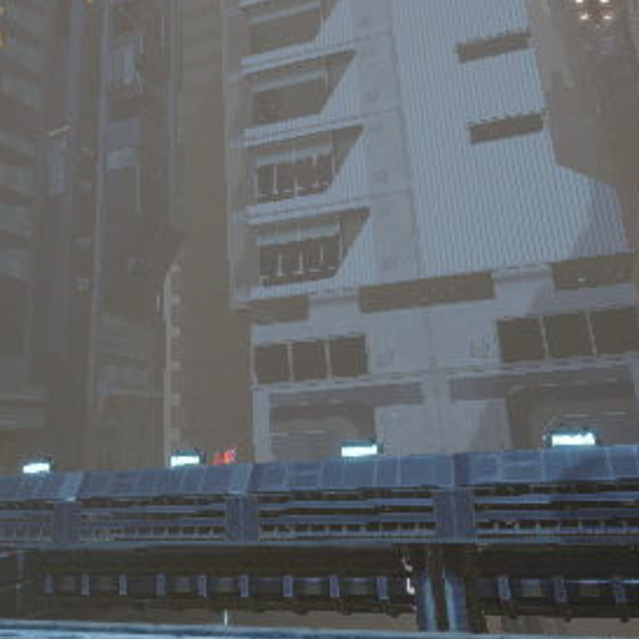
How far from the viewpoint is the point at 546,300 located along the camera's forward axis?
4569 cm

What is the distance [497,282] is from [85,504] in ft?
97.3

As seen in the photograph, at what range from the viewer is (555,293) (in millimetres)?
45568

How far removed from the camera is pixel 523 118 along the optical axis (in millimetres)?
47616

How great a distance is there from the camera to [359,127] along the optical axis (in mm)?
51457

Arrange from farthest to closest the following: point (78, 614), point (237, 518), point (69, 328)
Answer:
point (69, 328)
point (78, 614)
point (237, 518)

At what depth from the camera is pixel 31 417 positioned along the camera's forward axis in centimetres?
4584

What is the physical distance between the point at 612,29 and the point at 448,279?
4247cm

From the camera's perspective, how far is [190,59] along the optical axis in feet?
241

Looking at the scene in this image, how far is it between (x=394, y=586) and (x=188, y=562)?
6050 mm

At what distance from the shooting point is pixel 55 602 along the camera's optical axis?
2535cm

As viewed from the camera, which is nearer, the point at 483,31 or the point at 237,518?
the point at 237,518

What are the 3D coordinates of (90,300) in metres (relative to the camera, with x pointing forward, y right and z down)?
(49.76, -15.36, -1.61)

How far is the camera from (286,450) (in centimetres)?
4991

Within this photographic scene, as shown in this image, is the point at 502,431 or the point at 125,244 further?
the point at 125,244

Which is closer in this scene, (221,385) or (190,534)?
(190,534)

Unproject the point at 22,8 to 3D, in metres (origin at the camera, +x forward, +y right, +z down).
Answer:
(48.57, -21.11, -22.02)

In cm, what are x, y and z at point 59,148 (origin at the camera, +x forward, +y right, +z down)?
(4944, -1801, -1194)

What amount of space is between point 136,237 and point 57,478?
89.4 ft

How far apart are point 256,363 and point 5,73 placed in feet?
84.2

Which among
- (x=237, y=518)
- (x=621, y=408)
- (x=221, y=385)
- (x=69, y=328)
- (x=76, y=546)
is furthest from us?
(x=221, y=385)

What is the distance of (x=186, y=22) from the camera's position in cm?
7420

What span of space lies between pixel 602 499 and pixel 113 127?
4252 cm
